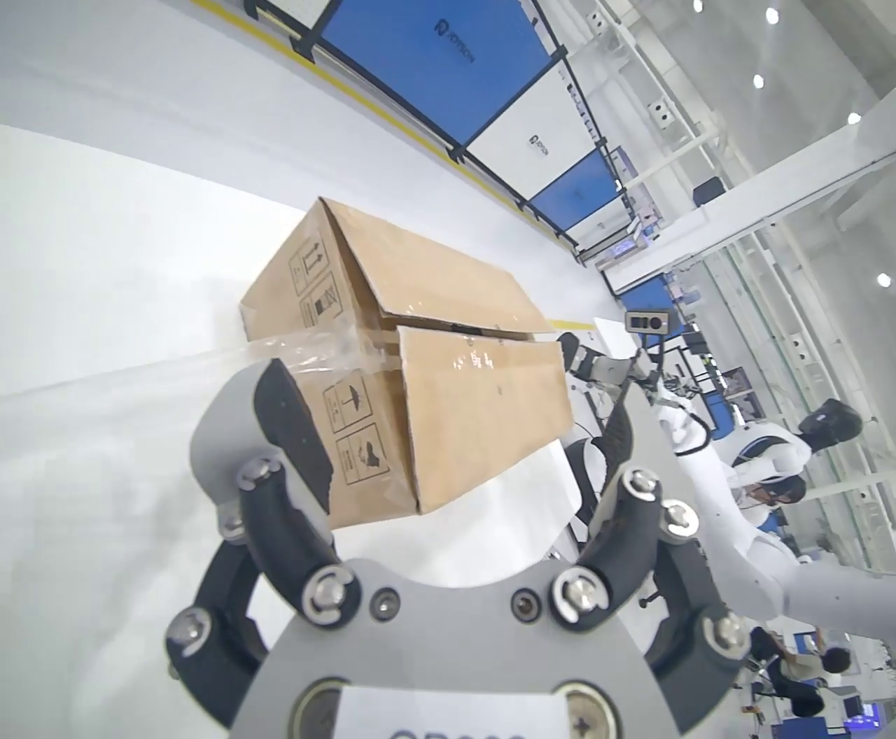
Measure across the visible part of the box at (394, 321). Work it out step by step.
Actual span ~ 24.1 cm
Edge pixels: (343, 205), (469, 489)
Apparent span = sqrt((469 - 343)**2 + (489 - 205)**2) = 311 px
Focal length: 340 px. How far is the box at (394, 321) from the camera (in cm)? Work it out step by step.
Distance from the camera = focal length * actual span / apparent span = 340 * 24.1 / 311 = 26.3 cm
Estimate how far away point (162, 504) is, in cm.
23.4
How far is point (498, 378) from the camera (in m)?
0.311
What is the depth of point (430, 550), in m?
0.395
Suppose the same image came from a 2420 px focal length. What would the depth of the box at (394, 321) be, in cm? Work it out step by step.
Distance from the camera = focal length * actual span / apparent span = 2420 * 24.1 / 311 = 187.5 cm
